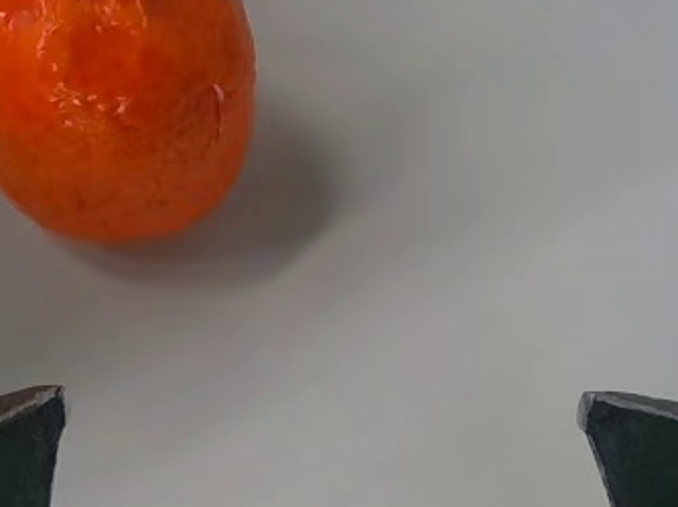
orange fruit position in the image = (104, 71)
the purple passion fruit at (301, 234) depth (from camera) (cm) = Purple passion fruit not found.
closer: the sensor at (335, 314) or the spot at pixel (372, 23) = Not found.
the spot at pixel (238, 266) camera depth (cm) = 20.7
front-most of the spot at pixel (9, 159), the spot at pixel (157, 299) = spot at pixel (9, 159)
